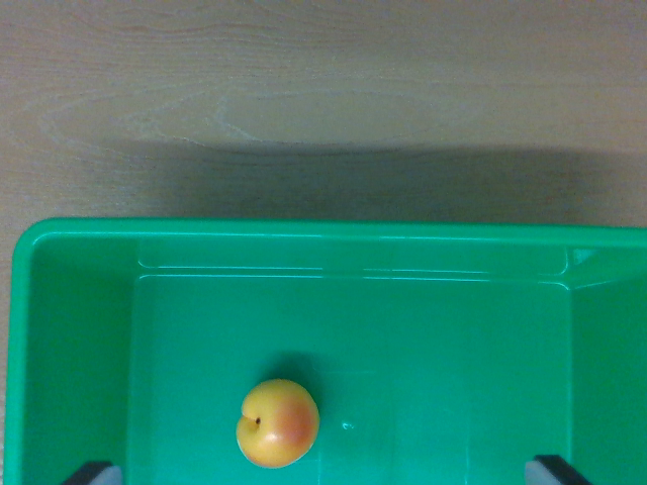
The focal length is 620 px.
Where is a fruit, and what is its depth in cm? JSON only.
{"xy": [277, 428], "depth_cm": 43.0}
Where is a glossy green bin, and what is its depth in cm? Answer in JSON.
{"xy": [459, 353], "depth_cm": 48.8}
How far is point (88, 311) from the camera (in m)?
0.430
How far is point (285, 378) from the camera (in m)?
0.488
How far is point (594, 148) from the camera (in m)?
0.497
